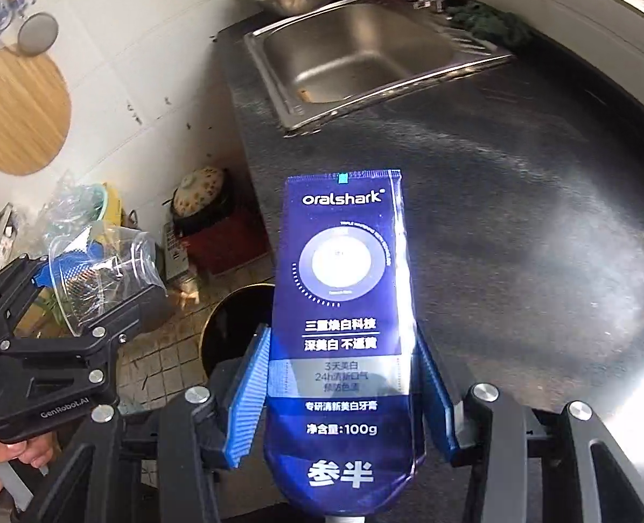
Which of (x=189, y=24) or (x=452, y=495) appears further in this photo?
(x=189, y=24)

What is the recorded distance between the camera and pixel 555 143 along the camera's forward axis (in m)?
0.306

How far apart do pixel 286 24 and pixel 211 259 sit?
884mm

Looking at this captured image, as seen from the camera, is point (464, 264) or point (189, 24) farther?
point (189, 24)

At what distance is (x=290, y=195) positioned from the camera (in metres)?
0.143

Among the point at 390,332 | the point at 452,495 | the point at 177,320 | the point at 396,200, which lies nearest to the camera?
the point at 390,332

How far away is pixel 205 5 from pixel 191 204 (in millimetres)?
666

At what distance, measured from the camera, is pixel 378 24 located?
643 mm

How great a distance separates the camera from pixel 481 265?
0.272 m

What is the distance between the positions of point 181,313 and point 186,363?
218 millimetres

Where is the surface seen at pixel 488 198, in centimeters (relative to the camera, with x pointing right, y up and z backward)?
(16.8, 6.3, -30.0)

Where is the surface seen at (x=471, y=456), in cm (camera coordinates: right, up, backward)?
(3.5, -4.7, -6.3)

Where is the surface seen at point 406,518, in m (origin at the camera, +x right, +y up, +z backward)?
(0.061, -0.201, -0.192)

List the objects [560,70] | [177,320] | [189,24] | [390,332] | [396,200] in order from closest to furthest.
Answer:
[390,332] → [396,200] → [560,70] → [189,24] → [177,320]

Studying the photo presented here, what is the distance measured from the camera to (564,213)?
26.8 centimetres

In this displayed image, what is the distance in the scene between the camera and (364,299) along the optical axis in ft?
0.369

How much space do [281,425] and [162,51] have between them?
1.083 metres

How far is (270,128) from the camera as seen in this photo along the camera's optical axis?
0.442 metres

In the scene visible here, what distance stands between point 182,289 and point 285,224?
4.227ft

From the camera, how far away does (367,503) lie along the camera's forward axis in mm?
79

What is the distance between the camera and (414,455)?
0.085 meters

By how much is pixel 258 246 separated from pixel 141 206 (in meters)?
0.546
